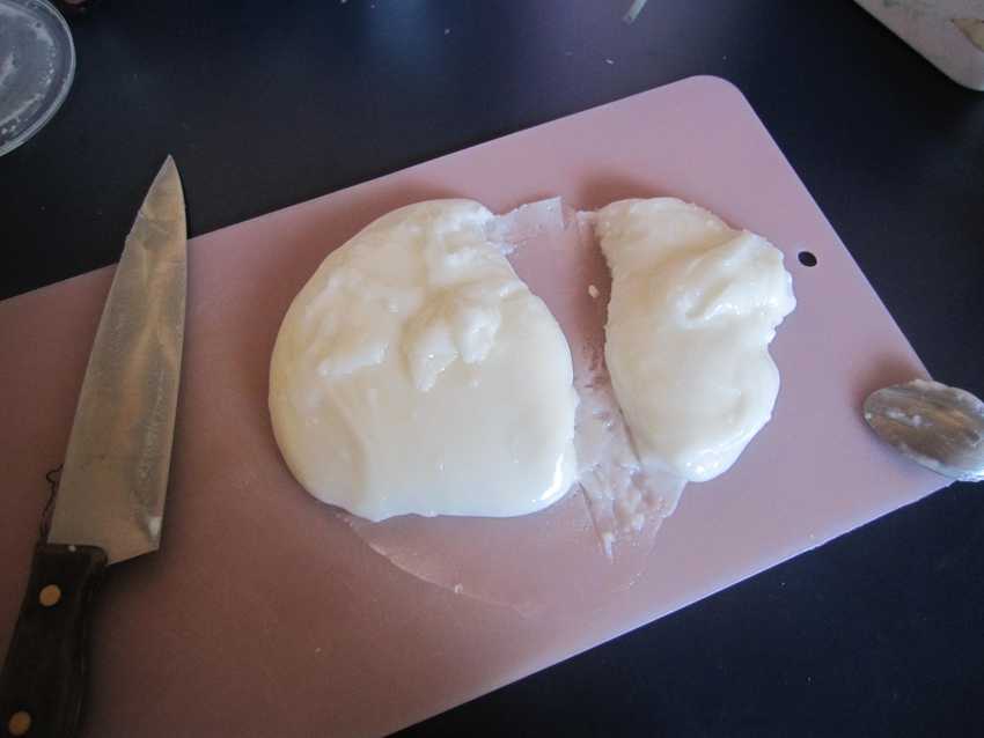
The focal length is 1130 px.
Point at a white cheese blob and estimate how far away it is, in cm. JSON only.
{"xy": [425, 374], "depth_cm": 46.8}
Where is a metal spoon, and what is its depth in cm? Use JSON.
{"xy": [932, 426], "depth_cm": 47.6}
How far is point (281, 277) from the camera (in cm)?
52.1
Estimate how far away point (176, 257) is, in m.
0.51
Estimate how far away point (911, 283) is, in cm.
54.4
